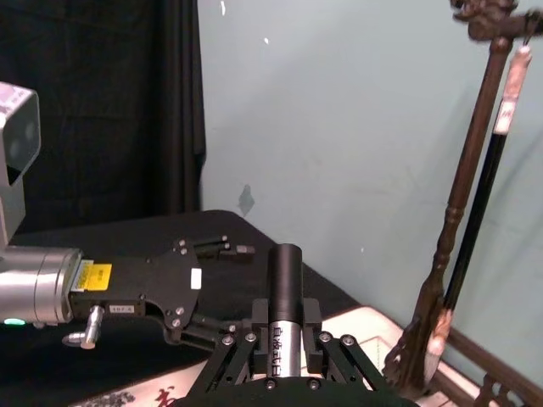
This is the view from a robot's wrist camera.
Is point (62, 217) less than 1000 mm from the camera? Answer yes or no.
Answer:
Yes
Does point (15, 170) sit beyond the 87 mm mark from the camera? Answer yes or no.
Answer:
Yes
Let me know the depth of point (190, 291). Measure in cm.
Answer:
26.9 cm
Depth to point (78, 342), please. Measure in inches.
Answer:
9.4 in
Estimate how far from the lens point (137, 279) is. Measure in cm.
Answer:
26.7 cm
